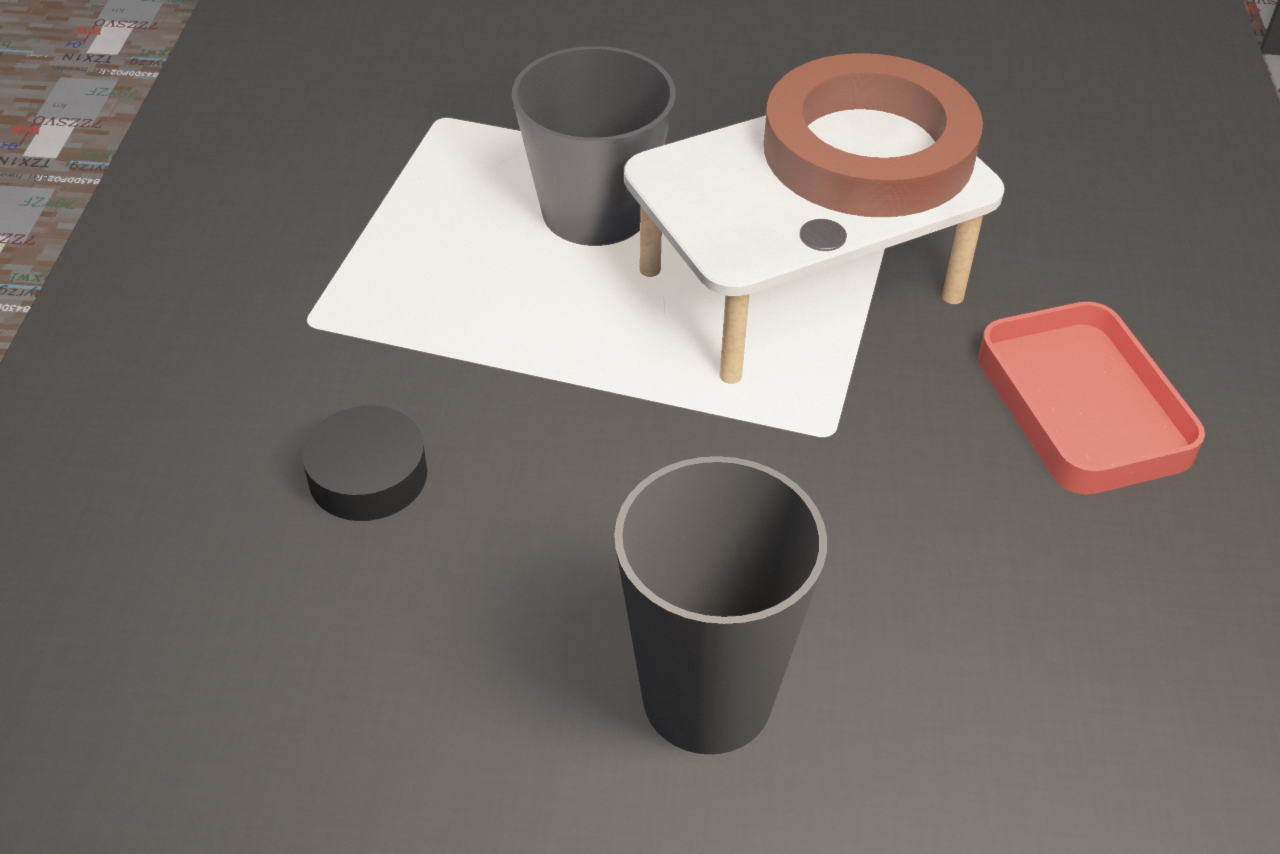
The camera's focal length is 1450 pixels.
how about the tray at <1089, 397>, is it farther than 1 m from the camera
no
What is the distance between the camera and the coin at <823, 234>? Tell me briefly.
0.732 m or so.
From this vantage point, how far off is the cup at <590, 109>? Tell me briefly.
I'd say 0.854 m.
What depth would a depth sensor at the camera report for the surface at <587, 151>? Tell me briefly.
Estimated at 0.779 m.
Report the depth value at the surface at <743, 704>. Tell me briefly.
The camera is 0.585 m from the surface at <743, 704>.
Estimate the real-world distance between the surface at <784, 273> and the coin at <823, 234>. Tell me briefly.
approx 0.034 m
